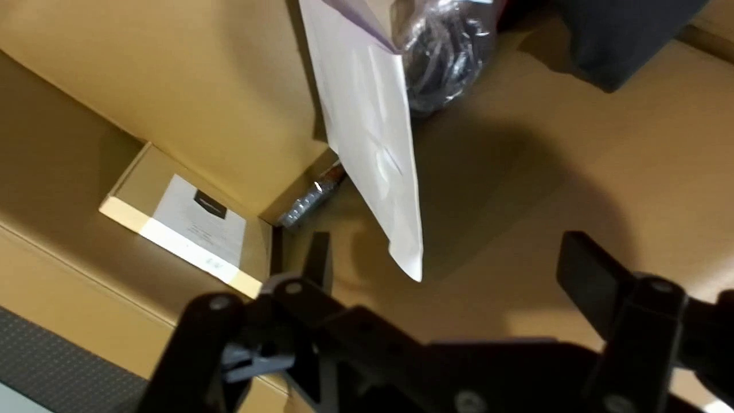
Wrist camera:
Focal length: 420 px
Planning a pinch grasp: is the white label @ (192, 227) narrower than the 200 millimetres finger gap? Reply YES or NO.
YES
What's the range from the camera to the white label @ (192, 227)? No need to be exact. Write numbers in words.
five hundred sixty-three millimetres
